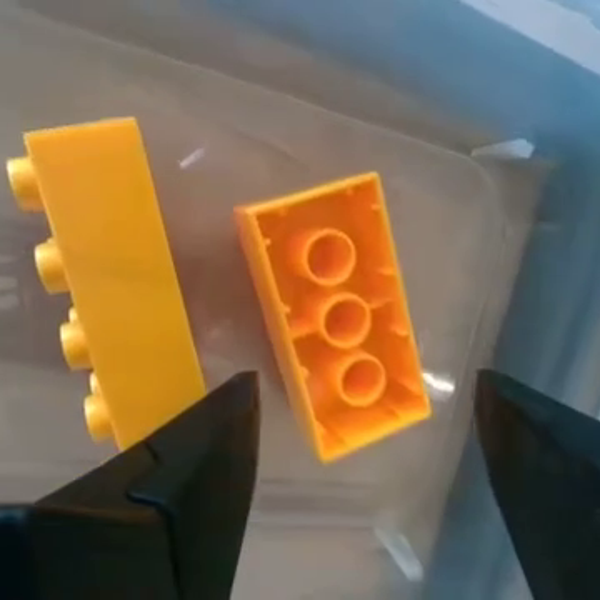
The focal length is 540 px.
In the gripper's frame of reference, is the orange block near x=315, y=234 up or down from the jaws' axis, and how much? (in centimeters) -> Up: 2.8 centimeters.
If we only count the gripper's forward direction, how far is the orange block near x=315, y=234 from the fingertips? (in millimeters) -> Approx. 23 millimeters.
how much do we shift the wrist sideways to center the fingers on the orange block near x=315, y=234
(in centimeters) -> Left: 1.2 centimeters.
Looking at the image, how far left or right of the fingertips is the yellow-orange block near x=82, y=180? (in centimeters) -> Left: 5.4 centimeters.
